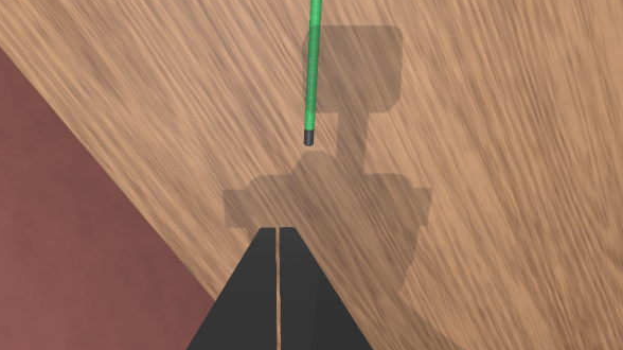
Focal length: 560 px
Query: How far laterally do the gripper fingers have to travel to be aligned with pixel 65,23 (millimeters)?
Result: Left 139 millimeters
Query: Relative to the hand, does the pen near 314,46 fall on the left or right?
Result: Right
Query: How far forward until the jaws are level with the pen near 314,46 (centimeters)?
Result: ~23.6 centimeters
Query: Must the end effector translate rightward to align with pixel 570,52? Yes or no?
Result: Yes
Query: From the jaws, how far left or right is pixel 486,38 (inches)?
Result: Right 5.6 inches
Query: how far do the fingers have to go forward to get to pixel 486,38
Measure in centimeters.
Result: ~24.3 centimeters
